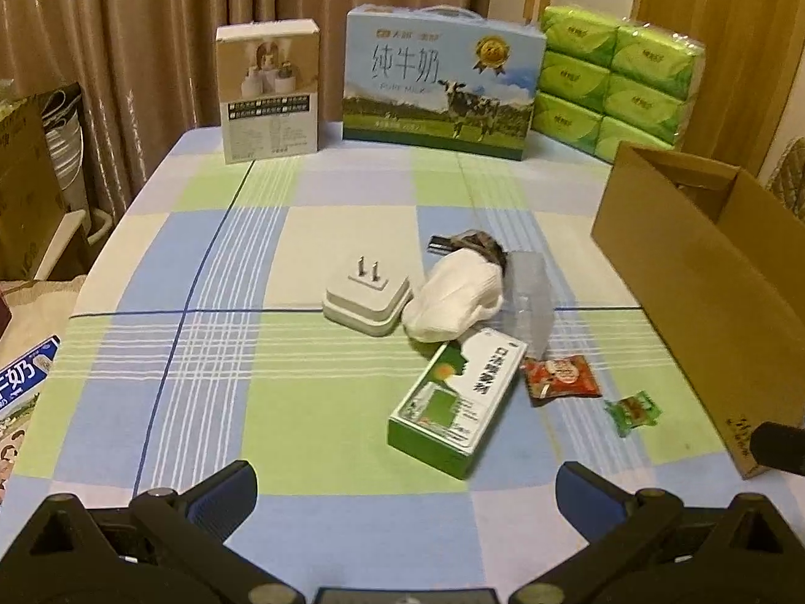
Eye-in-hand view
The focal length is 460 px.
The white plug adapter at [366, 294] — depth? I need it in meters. 0.362 meters
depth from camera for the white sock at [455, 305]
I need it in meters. 0.328 meters
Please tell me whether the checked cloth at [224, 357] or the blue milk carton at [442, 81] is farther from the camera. the blue milk carton
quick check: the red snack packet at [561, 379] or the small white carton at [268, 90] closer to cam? the red snack packet
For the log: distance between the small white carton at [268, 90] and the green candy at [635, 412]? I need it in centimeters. 55.0 centimeters
